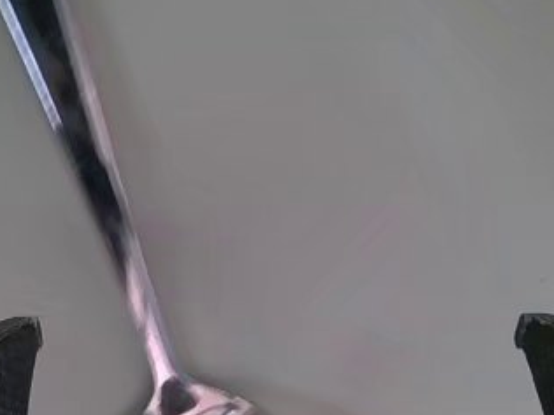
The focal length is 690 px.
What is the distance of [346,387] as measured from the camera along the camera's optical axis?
16.0 centimetres

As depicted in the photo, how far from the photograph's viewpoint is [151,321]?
0.13 metres

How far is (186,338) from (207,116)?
0.04m

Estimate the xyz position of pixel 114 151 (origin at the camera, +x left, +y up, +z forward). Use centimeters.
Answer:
(2.8, 1.0, 11.7)

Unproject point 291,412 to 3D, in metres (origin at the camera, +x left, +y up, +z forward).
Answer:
(-0.003, -0.047, 0.156)

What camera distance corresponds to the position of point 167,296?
0.13 metres

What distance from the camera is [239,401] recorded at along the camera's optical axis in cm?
14.0

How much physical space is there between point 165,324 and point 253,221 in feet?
0.09

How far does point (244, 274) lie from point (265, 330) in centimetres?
1.5

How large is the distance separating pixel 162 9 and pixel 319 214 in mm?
52

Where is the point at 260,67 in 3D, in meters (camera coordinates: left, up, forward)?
(0.003, 0.025, 0.127)

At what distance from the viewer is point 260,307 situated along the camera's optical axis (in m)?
0.14

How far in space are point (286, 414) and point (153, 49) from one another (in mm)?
86

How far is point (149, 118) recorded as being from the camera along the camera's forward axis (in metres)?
0.12

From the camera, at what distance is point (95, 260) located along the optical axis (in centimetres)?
12.2

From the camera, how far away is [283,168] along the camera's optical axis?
136 mm

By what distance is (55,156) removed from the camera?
0.368ft
